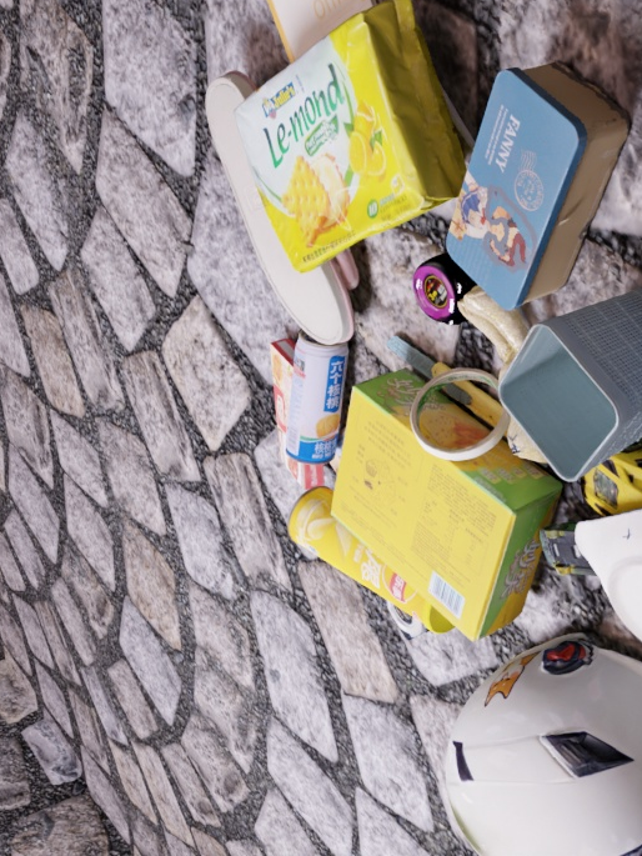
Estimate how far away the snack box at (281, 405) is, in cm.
124.5
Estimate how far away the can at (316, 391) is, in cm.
116.5
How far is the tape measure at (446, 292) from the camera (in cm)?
96.3
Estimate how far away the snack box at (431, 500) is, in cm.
104.1
